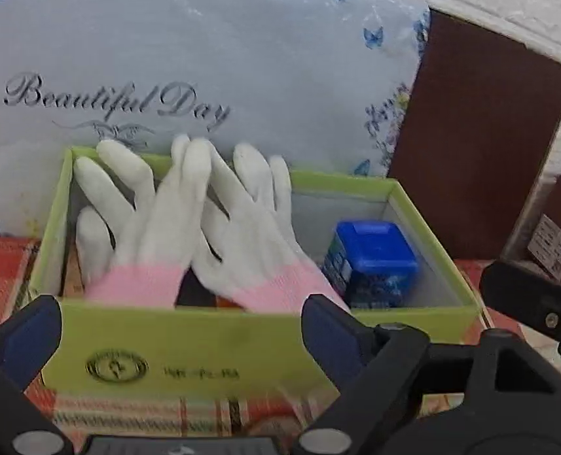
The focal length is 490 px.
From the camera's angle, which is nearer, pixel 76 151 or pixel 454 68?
pixel 76 151

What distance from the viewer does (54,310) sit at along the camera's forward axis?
0.123 meters

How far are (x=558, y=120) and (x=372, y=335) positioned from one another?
1.567 feet

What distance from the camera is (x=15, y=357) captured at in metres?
0.097

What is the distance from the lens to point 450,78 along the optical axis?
15.78 inches

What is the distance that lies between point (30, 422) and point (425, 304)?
0.331 meters

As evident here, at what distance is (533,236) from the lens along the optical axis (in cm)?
56.1

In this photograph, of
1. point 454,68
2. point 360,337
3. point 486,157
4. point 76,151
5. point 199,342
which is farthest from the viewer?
point 486,157

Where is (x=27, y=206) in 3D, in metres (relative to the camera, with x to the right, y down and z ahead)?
(-0.210, -0.015, 0.367)

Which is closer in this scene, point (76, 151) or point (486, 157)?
point (76, 151)

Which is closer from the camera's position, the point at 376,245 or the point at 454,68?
the point at 376,245

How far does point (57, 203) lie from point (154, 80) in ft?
0.386

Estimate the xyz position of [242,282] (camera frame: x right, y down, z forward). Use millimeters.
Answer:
(-24, 36, 316)

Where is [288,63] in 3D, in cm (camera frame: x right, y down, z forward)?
(0.9, -12.3, 35.4)

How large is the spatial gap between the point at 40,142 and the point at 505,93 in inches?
16.56

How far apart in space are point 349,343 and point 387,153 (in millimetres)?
333

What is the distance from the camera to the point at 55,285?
0.265 meters

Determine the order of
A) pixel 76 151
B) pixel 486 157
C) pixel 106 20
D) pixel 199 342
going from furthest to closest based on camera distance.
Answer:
pixel 486 157
pixel 76 151
pixel 106 20
pixel 199 342

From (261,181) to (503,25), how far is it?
11.31 inches

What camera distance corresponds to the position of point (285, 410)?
31.0cm

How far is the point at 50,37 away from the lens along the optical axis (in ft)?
0.963

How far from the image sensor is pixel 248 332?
0.259 meters

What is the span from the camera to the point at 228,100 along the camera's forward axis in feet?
1.174
